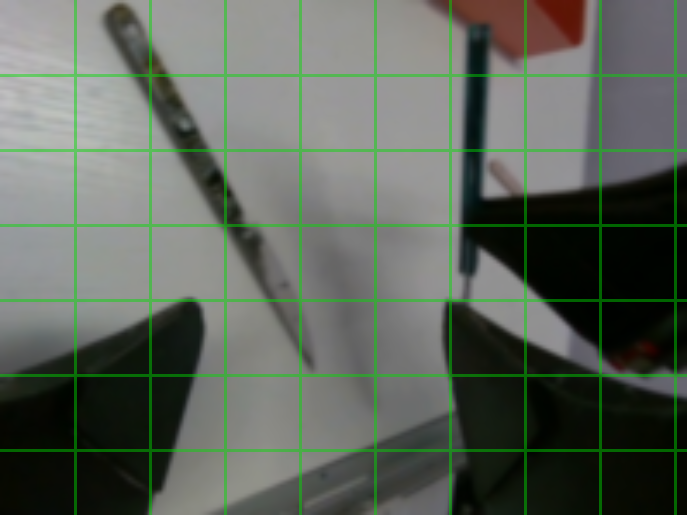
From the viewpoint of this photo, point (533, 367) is 8.6 cm away.
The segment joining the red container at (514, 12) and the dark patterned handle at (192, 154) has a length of 33.1 cm.
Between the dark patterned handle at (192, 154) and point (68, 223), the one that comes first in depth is point (68, 223).
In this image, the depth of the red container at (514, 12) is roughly 39.7 cm.
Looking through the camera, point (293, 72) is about 27.8 cm away.
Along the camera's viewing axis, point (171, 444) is 12.1 cm out.
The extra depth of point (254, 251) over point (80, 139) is 7.0 cm.
